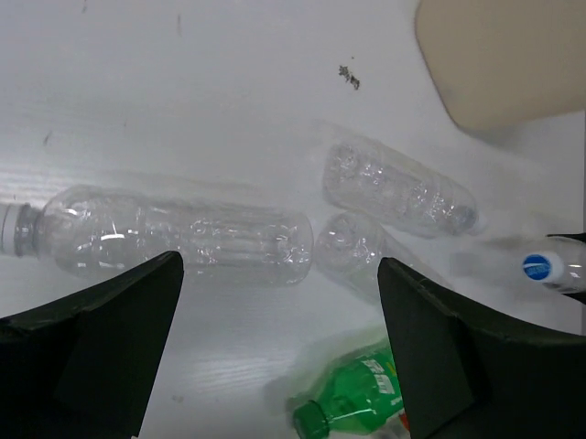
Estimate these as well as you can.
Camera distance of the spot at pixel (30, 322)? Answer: 7.5 centimetres
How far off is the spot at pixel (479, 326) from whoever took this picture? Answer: 7.4 centimetres
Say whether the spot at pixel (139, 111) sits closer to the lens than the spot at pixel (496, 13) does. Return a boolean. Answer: true
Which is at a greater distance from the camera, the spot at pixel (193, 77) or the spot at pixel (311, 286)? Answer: the spot at pixel (311, 286)
